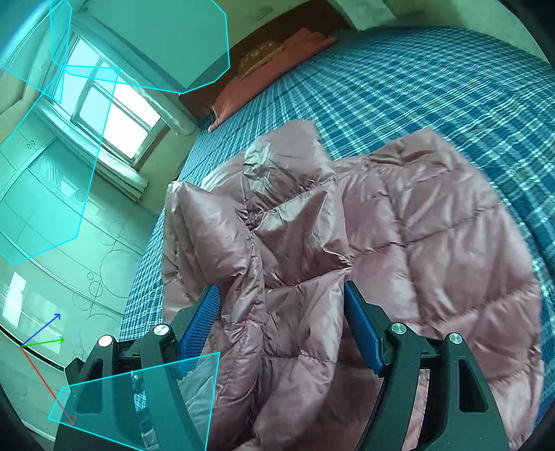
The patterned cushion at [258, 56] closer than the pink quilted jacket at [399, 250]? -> nope
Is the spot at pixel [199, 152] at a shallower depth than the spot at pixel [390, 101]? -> nope
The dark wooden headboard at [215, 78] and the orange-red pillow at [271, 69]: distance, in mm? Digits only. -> 663
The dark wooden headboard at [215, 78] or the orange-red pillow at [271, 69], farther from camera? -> dark wooden headboard
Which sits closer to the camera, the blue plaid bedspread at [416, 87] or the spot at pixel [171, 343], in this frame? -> spot at pixel [171, 343]
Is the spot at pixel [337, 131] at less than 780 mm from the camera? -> yep
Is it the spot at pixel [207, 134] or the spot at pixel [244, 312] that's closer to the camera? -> spot at pixel [244, 312]
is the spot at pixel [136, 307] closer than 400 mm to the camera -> nope
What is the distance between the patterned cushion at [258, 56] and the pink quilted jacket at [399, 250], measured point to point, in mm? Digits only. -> 1417
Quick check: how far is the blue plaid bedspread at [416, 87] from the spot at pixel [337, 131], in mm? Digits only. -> 186
